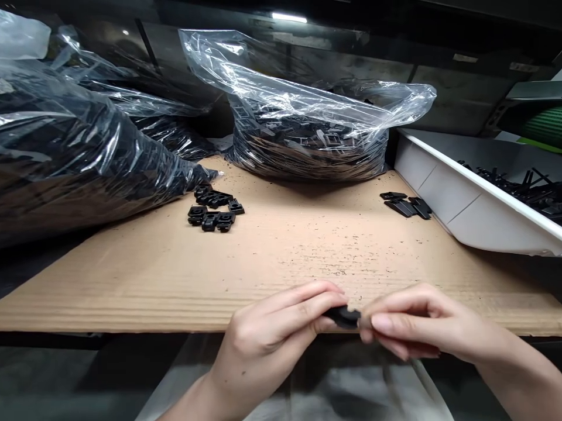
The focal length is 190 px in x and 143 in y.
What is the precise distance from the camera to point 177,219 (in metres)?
0.29

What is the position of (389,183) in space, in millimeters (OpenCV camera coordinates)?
(246, -81, 384)

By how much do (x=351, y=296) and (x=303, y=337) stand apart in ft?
0.26

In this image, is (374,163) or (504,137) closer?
(374,163)

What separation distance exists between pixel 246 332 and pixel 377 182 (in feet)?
1.31

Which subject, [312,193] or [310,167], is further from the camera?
[312,193]

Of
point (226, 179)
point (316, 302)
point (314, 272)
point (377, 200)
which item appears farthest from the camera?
point (226, 179)

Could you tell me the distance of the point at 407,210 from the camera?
0.956 ft

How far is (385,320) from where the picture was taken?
120mm

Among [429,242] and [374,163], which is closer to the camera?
[429,242]

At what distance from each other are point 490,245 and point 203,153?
0.55 metres

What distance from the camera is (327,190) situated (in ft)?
1.18

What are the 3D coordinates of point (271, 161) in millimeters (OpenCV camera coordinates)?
(-13, -109, 318)

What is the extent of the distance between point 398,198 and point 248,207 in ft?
0.91

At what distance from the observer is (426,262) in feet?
0.69

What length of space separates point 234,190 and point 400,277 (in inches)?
12.18

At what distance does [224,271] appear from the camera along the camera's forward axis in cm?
21.8

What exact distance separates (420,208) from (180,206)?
39.7cm

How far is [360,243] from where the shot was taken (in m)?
0.24

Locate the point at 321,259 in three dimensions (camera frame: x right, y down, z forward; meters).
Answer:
(0.051, 0.081, 0.225)

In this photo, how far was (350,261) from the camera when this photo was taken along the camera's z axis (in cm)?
21.9

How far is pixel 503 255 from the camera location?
0.680ft

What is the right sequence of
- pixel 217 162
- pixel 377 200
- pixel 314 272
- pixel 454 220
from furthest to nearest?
pixel 217 162
pixel 377 200
pixel 454 220
pixel 314 272
